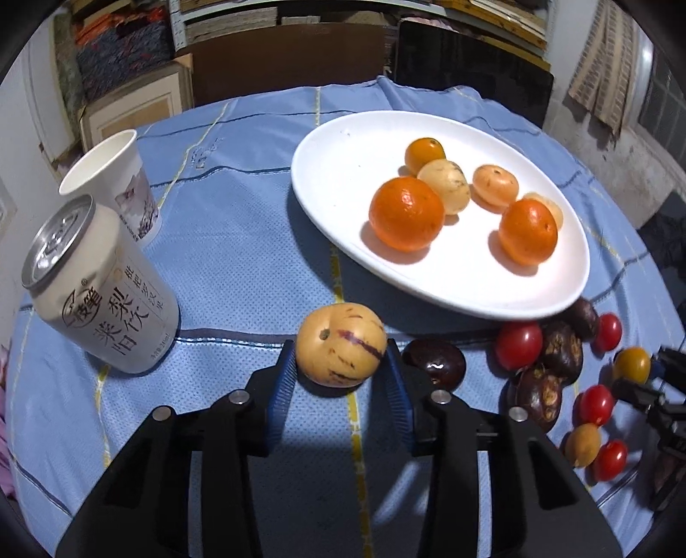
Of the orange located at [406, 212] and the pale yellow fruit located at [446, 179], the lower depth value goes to the orange.
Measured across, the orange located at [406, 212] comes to 42mm.
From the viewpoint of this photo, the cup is 122mm away.
